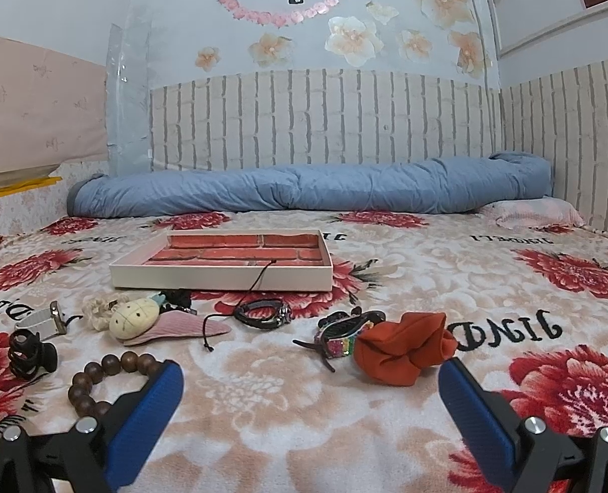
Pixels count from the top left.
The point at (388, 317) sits 33.7 cm from the camera.
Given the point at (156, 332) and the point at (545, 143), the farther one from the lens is the point at (545, 143).
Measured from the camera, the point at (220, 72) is 131.5 cm away.
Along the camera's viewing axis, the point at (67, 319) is 30.7 cm out.
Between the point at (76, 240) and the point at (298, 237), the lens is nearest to the point at (298, 237).
